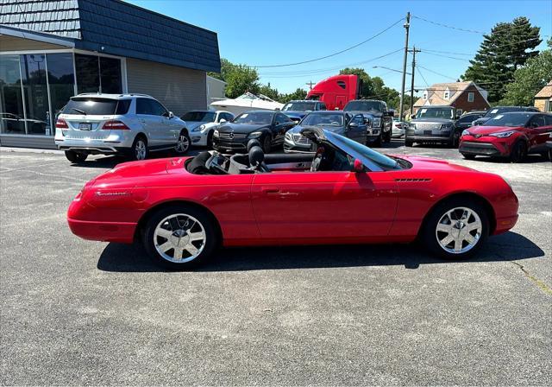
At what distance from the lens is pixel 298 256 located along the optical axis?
15.3 feet

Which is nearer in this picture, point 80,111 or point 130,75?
point 80,111

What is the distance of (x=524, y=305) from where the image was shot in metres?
3.53

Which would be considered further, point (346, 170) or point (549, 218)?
point (549, 218)

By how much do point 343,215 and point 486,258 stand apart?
5.47 ft

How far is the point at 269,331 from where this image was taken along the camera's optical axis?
3.15 metres

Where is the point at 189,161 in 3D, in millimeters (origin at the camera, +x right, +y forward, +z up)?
(-1015, 5074, 379)

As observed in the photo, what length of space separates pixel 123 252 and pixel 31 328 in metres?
1.69

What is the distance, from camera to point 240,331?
315 centimetres

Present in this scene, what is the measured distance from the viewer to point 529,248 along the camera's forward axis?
4.95 m

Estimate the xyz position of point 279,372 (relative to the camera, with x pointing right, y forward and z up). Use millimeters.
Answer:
(24, 2662, -1099)

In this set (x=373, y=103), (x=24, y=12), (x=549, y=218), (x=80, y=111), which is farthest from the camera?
(x=373, y=103)

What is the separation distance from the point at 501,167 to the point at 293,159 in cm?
900

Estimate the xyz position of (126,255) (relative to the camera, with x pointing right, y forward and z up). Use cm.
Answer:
(-164, 475, -68)

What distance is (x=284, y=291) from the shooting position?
380 cm

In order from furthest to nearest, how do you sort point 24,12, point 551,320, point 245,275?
point 24,12 → point 245,275 → point 551,320

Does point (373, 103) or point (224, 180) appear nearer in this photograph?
point (224, 180)

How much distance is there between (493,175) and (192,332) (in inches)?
137

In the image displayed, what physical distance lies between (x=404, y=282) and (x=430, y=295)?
12.2 inches

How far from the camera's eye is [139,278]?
13.5 ft

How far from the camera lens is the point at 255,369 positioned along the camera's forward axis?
2697 millimetres

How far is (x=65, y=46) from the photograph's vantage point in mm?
13867

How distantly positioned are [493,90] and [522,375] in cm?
8625
